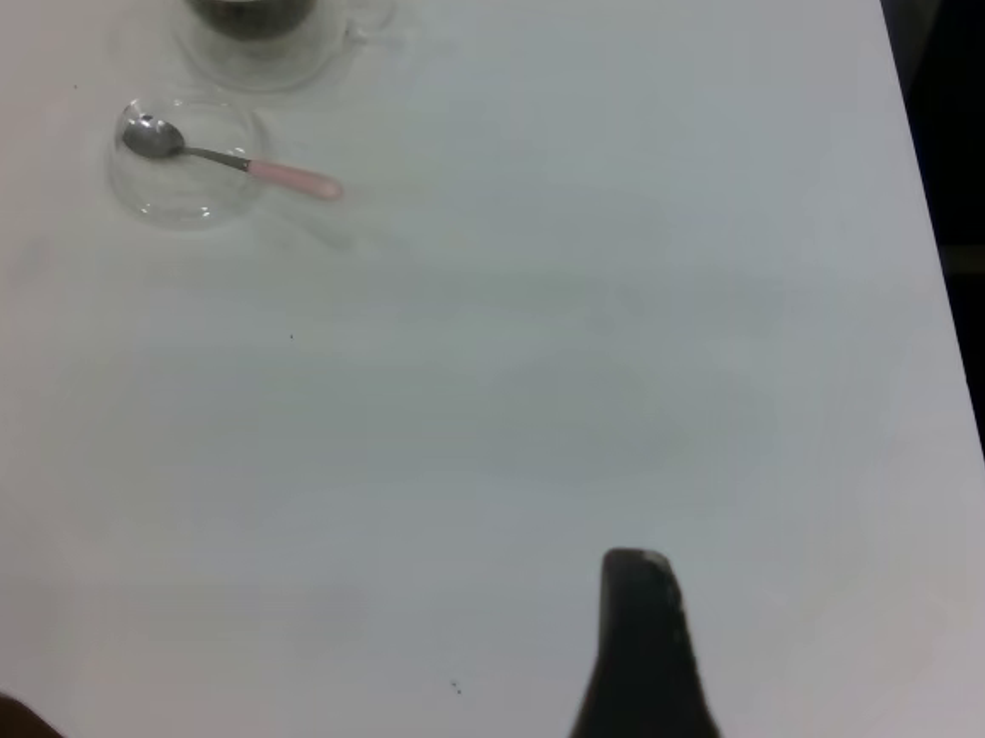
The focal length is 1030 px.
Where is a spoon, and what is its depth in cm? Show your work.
Location: (148, 135)
Endpoints: (124, 128), (328, 198)
Size in the image = sqrt((328 - 124)^2 + (198 - 128)^2) = 216 px
Real size: about 12.0 cm
Distance from the camera = focal length * real size / size in the image = 1030 * 12.0 / 216 = 57.2 cm
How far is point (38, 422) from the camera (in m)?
0.491
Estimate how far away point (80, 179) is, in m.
0.557
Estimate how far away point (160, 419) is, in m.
0.494
